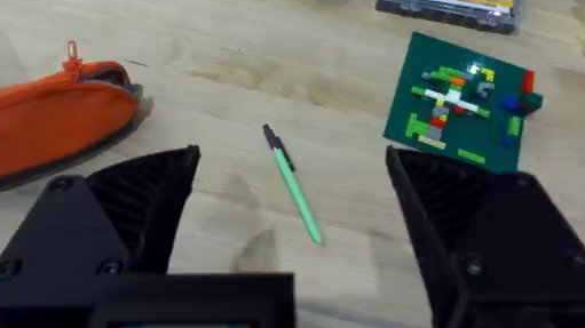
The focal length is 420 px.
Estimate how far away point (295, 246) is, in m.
0.444
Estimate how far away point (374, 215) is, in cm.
46.3
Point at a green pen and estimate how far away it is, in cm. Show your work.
Position in the image: (293, 188)
Opposite edges: (267, 124), (320, 243)
Size in pixels = √((320 − 267)² + (243 − 124)²) = 130 px
Actual size ≈ 14.6 cm
Distance from the camera = focal length × actual size / size in pixels = 420 × 14.6 / 130 = 47.2 cm
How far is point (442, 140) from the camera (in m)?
0.497
